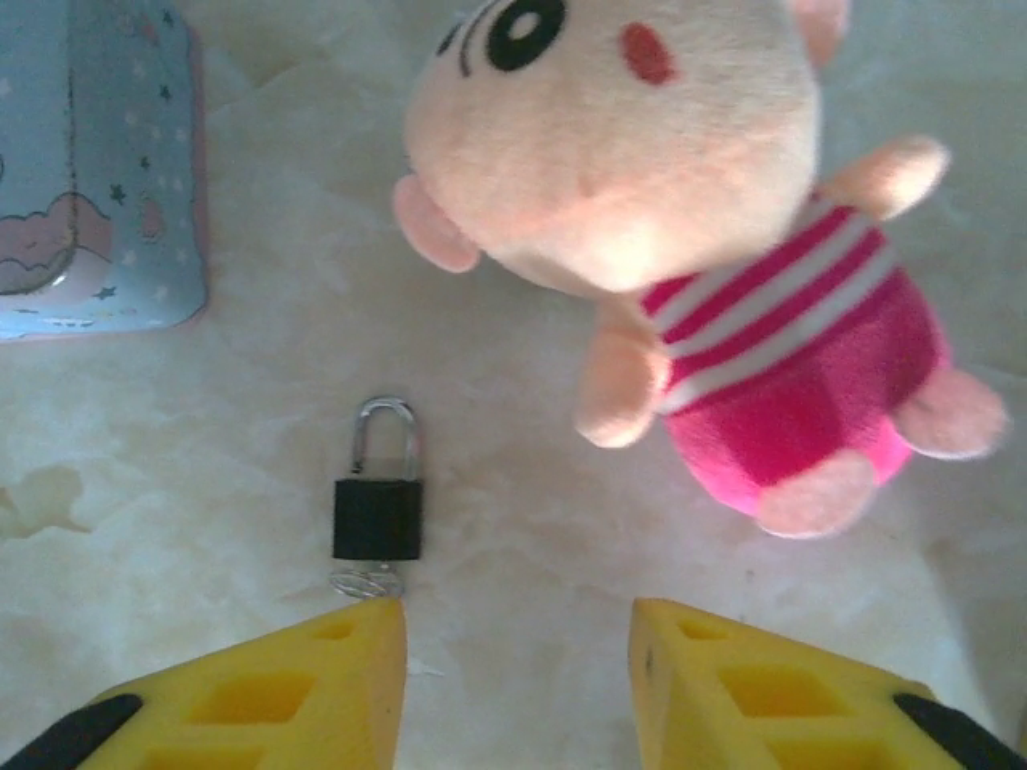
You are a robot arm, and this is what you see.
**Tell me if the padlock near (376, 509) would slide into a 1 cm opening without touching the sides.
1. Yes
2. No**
2.

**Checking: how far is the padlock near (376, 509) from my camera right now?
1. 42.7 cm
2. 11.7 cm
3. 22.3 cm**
3.

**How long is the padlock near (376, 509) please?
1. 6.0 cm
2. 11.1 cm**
1.

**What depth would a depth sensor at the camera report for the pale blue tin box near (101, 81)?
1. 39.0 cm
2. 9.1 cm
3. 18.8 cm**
3.

